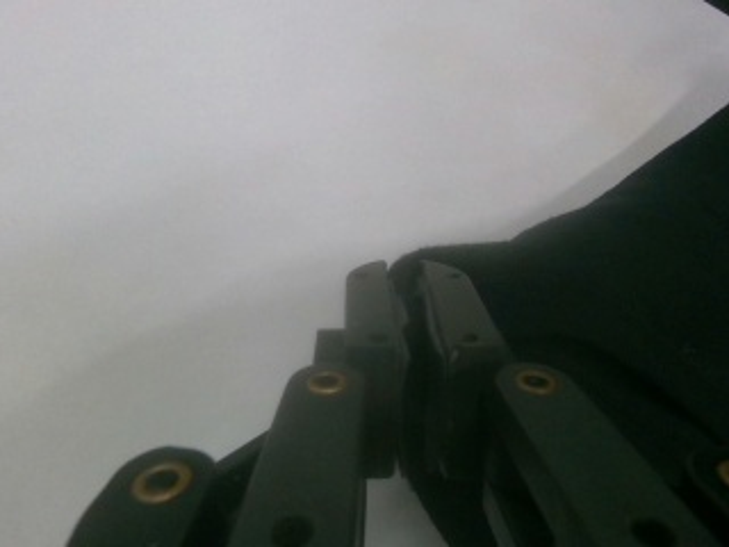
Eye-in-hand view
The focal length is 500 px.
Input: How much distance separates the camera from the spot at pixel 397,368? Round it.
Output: That's 8 centimeters.
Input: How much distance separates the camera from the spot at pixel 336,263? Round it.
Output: That's 19 centimeters.
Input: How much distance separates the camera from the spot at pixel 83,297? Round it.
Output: That's 15 centimeters.
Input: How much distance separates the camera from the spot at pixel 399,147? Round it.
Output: That's 23 centimeters.
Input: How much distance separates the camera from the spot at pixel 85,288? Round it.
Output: That's 16 centimeters.
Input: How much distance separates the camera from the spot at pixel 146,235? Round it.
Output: That's 17 centimeters.
